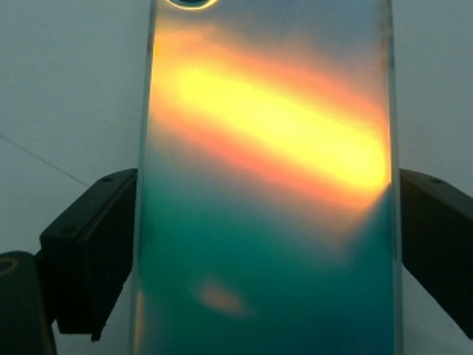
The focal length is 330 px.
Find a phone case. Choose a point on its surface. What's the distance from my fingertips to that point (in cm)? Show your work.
Where the fingertips would meet: pixel (260, 191), depth ≈ 11.2 cm
Phone case: pixel (267, 275), depth ≈ 8.1 cm
Ahead = object depth - fingertip depth = 8.1 - 11.2 = -3.1 cm
Right of the fingertips ≈ -0.1 cm
Down from the fingertips ≈ 1.9 cm
Straight-line distance = sqrt(ahead^2 + right^2 + down^2) = sqrt((-3.1)^2 + (-0.1)^2 + 1.9^2) = 3.6 cm
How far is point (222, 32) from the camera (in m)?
0.088
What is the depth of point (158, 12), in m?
0.089
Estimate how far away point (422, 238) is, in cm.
8.1
